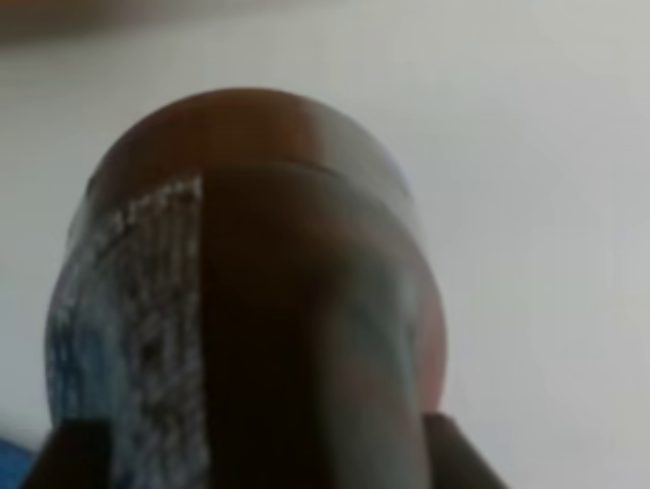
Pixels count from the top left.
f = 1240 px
Prompt: How much farther than the spot at pixel column 450, row 473 is the spot at pixel column 537, row 291 from the camera? No need to be exact.
Response: 0.19 m

Prompt: What depth would a depth sensor at the camera report for the spot at pixel column 609, row 183? No need to be exact.
Response: 0.29 m

Prompt: Calculate the distance from the spot at pixel column 609, row 183 to the spot at pixel column 450, row 473. No need to be exact.
Response: 0.19 m

Prompt: How distant is the spot at pixel column 352, row 11 from the spot at pixel column 537, row 291? No need to be exact.
Response: 0.08 m

Prompt: Need depth of the spot at pixel column 468, row 59 from the camera. No need to be exact.
Response: 0.28 m

